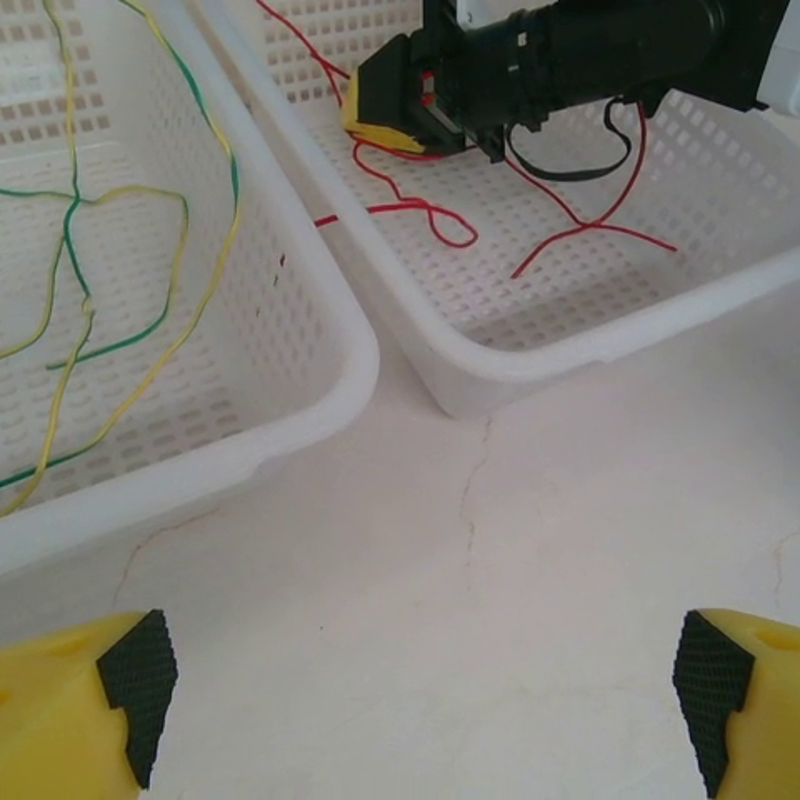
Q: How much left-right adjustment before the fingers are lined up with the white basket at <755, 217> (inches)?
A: 7.8 inches right
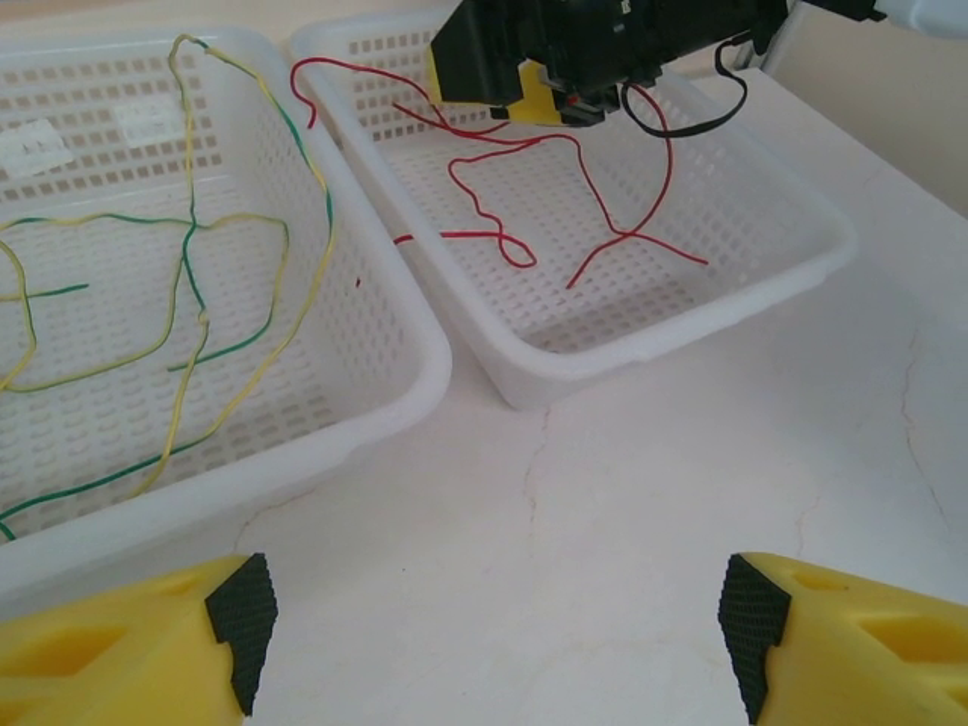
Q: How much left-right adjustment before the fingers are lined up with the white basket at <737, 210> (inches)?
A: 6.9 inches right
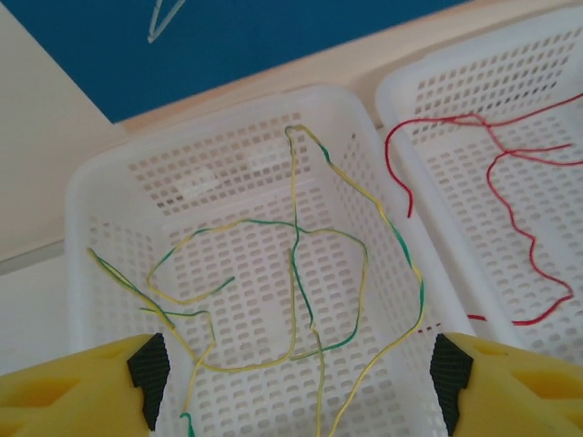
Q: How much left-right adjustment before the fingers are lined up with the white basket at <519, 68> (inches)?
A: 8.4 inches right
